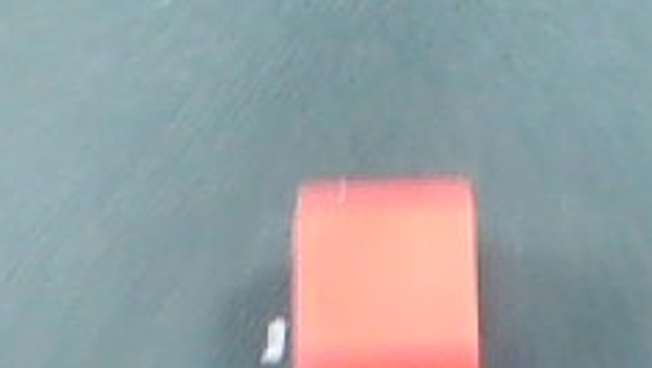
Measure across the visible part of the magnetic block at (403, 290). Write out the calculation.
Actual span ≈ 3.5 cm
Endpoints: (294, 290), (476, 290)
Apparent span = 476 - 294 = 182 px
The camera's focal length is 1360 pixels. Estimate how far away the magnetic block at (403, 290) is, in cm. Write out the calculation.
Distance from the camera = focal length · actual span / apparent span = 1360 · 3.5 / 182 = 26.2 cm
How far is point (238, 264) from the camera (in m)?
0.30
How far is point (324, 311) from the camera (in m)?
0.26
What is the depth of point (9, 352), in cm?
29.7
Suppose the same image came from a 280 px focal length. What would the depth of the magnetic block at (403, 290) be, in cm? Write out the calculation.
Distance from the camera = focal length · actual span / apparent span = 280 · 3.5 / 182 = 5.4 cm
